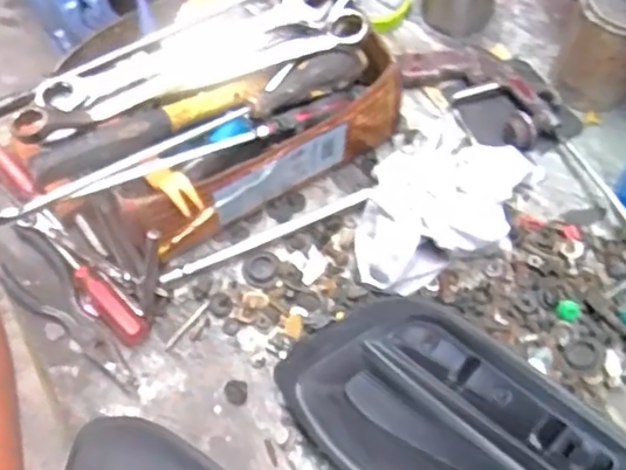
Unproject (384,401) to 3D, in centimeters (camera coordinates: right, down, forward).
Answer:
(5.3, 12.3, 52.9)

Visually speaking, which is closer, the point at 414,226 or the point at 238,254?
the point at 414,226

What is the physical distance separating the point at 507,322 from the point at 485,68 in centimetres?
24.9

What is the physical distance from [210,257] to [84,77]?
0.574 feet

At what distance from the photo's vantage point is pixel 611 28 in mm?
572

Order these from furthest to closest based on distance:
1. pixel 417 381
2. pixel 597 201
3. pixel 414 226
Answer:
pixel 597 201
pixel 414 226
pixel 417 381

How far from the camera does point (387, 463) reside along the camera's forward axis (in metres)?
0.504

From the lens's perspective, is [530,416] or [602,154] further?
[602,154]

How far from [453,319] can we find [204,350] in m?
0.208

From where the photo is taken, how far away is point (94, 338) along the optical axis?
576 millimetres

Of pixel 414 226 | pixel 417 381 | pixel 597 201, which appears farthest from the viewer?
pixel 597 201

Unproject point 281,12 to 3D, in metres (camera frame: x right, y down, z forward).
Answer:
(-0.026, -0.184, 0.591)

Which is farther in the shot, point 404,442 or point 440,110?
point 440,110

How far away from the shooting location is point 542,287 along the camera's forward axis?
575 mm

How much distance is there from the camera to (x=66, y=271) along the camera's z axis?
60.1 cm

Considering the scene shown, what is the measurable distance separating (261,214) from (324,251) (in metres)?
0.067

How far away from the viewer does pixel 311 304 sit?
58.9 cm

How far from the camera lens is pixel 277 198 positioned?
2.059 feet

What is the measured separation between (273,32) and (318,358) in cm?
26.8

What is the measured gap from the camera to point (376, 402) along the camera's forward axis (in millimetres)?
529

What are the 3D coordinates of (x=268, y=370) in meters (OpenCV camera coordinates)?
(-0.035, 0.107, 0.567)

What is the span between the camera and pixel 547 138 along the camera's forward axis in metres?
0.636

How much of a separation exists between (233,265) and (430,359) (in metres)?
0.187
